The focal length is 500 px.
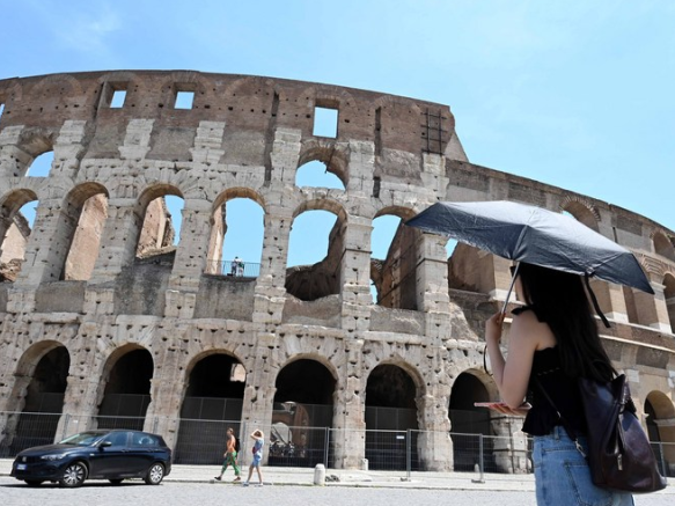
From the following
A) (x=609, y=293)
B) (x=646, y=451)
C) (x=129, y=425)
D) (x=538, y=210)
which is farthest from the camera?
(x=609, y=293)

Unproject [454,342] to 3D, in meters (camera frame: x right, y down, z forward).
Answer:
(3.53, 2.69, 15.10)

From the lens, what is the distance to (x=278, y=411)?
1623cm

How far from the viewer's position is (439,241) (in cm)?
1626

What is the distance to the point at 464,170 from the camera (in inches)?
700

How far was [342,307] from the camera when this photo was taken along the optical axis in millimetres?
14734

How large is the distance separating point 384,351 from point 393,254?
669cm

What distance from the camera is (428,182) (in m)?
17.1

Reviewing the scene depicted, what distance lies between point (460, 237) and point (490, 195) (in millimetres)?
16016

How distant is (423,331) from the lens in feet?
49.3

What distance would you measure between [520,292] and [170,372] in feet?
42.3

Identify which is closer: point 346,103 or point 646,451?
point 646,451

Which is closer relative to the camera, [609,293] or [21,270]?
[21,270]

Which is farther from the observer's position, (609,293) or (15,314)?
(609,293)

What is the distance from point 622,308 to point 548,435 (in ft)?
59.8

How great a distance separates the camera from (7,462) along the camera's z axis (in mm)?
11649

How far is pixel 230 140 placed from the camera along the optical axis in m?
16.6

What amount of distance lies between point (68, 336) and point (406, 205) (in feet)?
36.0

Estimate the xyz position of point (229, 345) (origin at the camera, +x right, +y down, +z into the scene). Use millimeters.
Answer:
(-3044, 2617, 14011)

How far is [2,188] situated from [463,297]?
15.6 meters

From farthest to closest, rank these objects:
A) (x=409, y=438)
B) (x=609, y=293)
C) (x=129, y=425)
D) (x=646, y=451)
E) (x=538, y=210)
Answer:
1. (x=609, y=293)
2. (x=129, y=425)
3. (x=409, y=438)
4. (x=538, y=210)
5. (x=646, y=451)

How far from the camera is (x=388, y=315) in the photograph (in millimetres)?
15011

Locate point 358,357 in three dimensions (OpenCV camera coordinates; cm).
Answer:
(60, 299, 1429)
